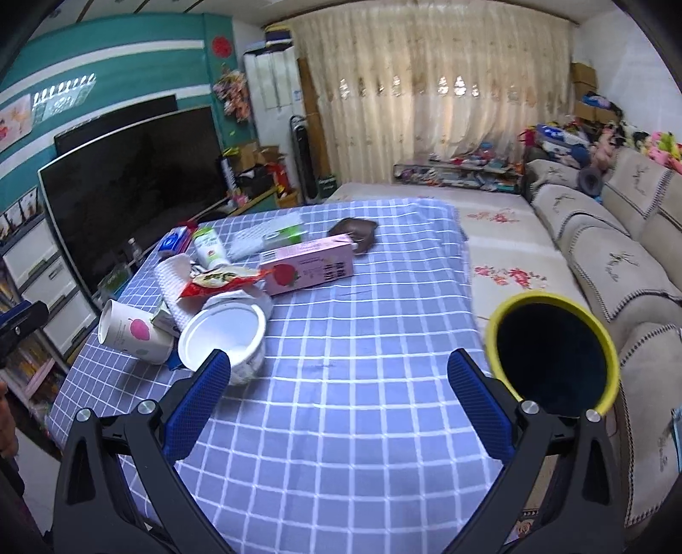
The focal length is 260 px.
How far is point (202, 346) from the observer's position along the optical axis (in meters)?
0.241

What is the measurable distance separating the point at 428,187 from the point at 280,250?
222.5 cm

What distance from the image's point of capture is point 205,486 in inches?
5.79

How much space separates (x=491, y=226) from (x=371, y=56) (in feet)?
6.850

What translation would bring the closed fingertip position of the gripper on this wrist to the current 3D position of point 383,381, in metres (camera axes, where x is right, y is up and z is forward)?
(0.040, -0.056, 0.095)

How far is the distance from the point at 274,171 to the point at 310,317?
2.246 m

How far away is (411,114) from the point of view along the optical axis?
2.255 meters

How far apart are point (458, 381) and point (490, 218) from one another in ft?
6.142

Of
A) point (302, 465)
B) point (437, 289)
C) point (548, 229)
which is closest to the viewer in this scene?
point (302, 465)

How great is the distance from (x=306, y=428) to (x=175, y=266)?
234 millimetres

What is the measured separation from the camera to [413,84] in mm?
2034

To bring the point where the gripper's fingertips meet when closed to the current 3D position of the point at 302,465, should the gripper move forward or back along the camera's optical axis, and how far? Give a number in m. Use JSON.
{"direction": "forward", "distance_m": 0.038}

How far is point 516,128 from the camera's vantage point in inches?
73.50

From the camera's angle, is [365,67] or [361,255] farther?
[365,67]

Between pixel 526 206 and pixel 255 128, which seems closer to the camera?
pixel 526 206

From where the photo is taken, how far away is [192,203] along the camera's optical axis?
1688mm

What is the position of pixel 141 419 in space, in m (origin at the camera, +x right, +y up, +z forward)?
(-0.058, -0.041, 0.052)

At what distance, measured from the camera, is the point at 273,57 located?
179.1 cm

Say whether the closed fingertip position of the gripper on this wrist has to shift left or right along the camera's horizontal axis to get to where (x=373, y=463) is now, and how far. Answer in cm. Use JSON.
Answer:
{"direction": "right", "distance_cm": 2.6}

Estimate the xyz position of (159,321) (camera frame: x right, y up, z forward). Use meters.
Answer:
(-0.201, -0.047, 0.241)

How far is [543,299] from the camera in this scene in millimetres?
323

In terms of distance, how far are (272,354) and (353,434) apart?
0.402ft

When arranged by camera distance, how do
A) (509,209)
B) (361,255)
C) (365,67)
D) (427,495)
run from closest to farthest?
(427,495) → (361,255) → (509,209) → (365,67)

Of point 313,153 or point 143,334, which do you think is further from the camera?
point 313,153

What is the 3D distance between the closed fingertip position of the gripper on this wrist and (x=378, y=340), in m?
0.142

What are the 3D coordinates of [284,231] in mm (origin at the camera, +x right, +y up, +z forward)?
(-83, 74, 393)

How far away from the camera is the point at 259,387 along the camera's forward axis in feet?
0.763
